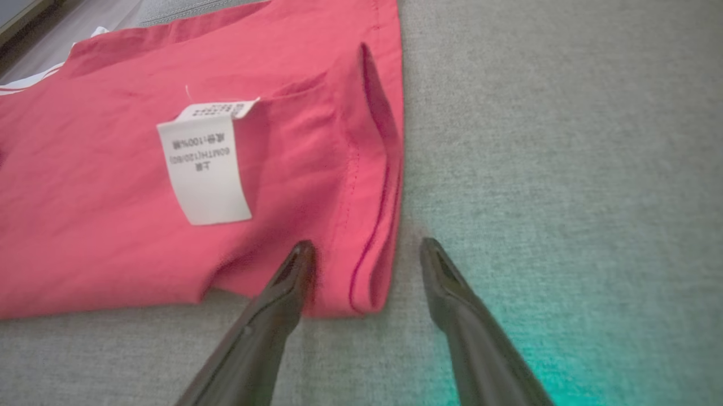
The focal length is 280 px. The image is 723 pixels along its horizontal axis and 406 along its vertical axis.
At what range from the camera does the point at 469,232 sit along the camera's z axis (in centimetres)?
9.7

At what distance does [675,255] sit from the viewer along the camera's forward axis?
83 millimetres

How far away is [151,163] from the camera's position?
13.2cm

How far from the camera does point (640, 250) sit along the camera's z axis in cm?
8.5

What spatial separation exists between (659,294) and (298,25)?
229mm

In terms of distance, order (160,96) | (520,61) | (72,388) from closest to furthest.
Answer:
1. (72,388)
2. (520,61)
3. (160,96)

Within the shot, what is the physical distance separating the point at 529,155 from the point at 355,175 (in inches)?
2.67

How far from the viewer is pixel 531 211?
0.10 metres

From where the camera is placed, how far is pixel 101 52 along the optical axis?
0.723 ft

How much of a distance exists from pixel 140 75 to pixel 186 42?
4.3cm

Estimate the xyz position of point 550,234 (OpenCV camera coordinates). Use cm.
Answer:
(6.3, 0.3, 9.2)

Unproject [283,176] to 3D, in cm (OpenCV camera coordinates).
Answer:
(-3.0, -1.9, 10.4)

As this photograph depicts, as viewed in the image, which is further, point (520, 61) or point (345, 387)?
point (520, 61)

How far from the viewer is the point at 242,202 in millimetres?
94

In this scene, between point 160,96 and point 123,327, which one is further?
point 160,96

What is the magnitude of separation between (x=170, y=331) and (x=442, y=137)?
0.13 metres

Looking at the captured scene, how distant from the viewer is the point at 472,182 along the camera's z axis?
0.344 ft

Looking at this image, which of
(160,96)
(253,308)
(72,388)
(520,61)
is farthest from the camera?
(160,96)

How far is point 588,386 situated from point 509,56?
0.14 meters

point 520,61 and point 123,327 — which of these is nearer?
point 123,327

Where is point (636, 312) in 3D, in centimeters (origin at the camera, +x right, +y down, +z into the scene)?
(8.1, 2.6, 7.9)

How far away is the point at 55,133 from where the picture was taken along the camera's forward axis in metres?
0.17

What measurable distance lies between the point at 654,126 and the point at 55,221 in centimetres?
26.6
